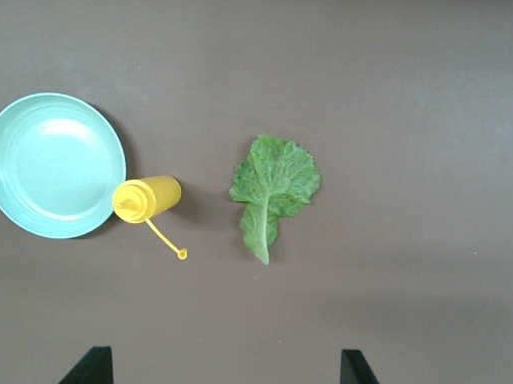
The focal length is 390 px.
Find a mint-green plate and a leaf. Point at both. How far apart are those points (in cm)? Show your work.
Mint-green plate: at (53, 154), depth ~ 54.4 cm
Leaf: at (277, 180), depth ~ 52.9 cm
Difference in the image plane ~ 31.5 cm
Depth difference = 54.4 - 52.9 = 1.5 cm
Total distance = sqrt(difference in the image plane**2 + depth difference**2) = sqrt(31.5**2 + 1.5**2) = 31.5 cm
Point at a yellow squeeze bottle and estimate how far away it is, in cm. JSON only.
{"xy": [140, 199], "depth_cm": 40.5}
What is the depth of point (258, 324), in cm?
58.4
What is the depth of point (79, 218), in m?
0.553
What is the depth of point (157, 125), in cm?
54.1
